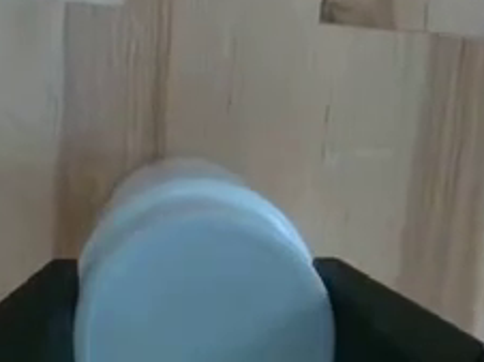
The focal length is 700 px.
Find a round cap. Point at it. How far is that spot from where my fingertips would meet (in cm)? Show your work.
Where the fingertips would meet: pixel (209, 301), depth: about 10.9 cm
Round cap: pixel (202, 309), depth: about 9.0 cm
Ahead = object depth - fingertip depth = 9.0 - 10.9 = -1.9 cm
Right of the fingertips: about -0.3 cm
Down from the fingertips: about -0.2 cm
Distance = sqrt(ahead^2 + right^2 + down^2) = sqrt((-1.9)^2 + (-0.3)^2 + (-0.2)^2) = 1.9 cm
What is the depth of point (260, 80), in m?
0.158
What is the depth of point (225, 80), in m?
0.158
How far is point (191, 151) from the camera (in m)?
0.160
